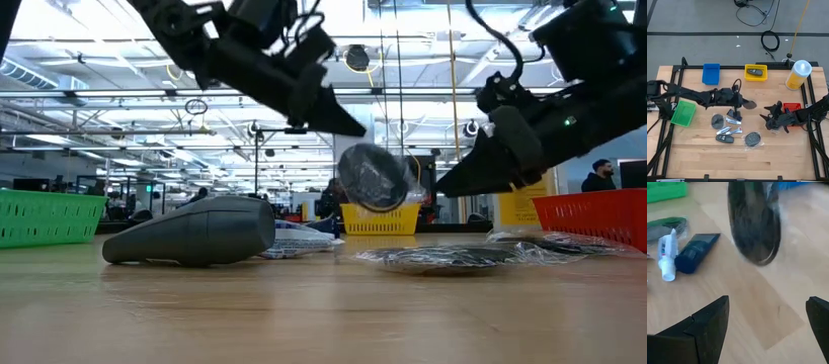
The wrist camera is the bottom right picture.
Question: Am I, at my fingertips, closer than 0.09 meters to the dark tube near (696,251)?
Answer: No.

